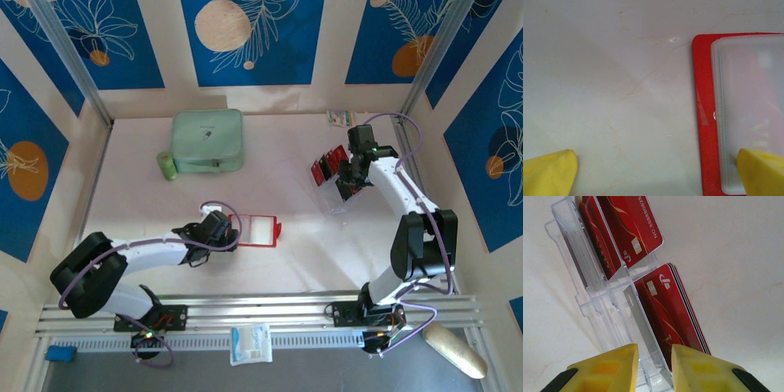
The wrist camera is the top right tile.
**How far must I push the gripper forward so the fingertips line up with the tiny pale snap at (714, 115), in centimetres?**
2.0 cm from the fingertips.

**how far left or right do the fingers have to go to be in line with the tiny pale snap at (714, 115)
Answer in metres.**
My estimate is 0.038 m right.

